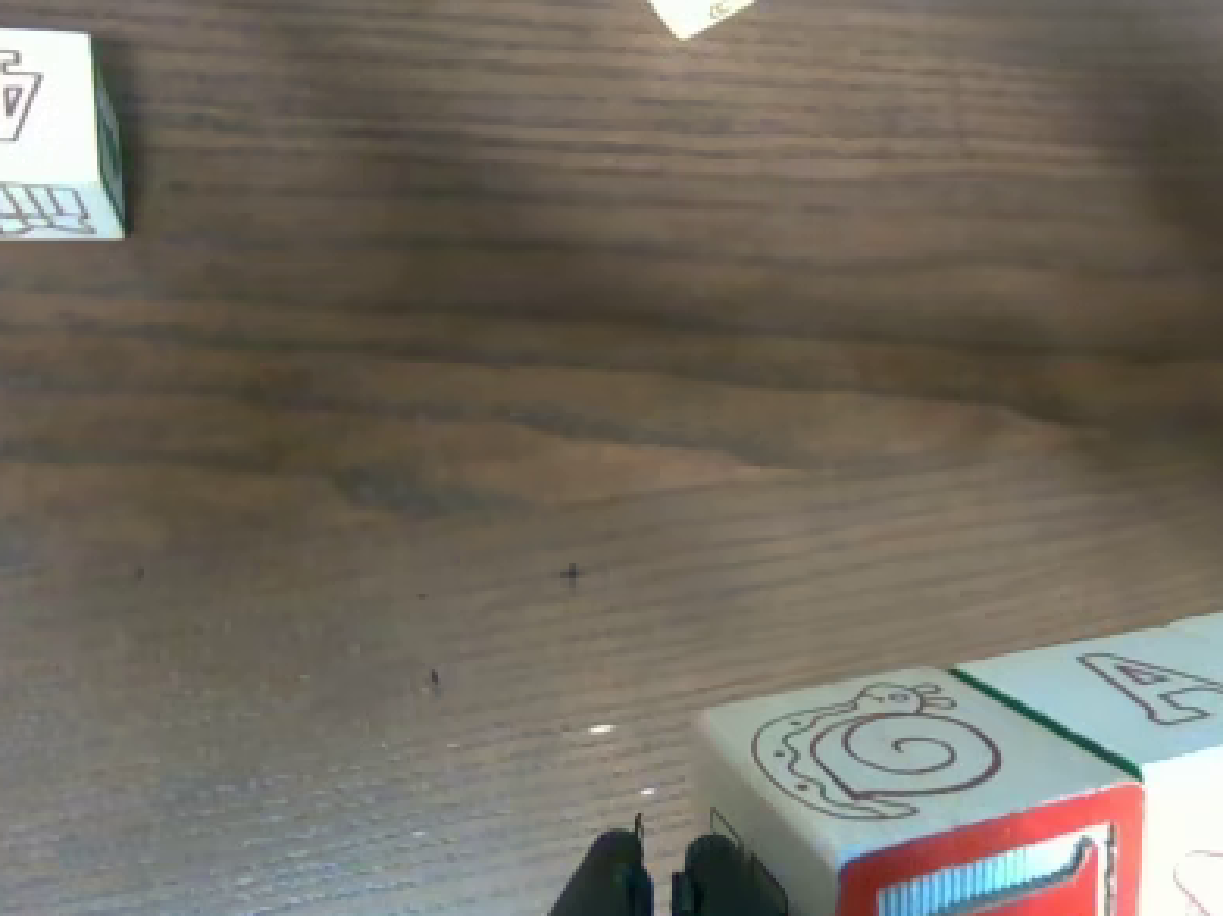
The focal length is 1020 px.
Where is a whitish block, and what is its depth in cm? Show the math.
Position in the image: (17, 161)
Opposite edges: (10, 29), (10, 239)
Size in pixels = 239 - 29 = 210 px
True size: about 3.8 cm
Distance from the camera = focal length * true size / size in pixels = 1020 * 3.8 / 210 = 18.5 cm
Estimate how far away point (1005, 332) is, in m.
0.280
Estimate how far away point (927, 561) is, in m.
0.261
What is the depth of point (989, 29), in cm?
29.5
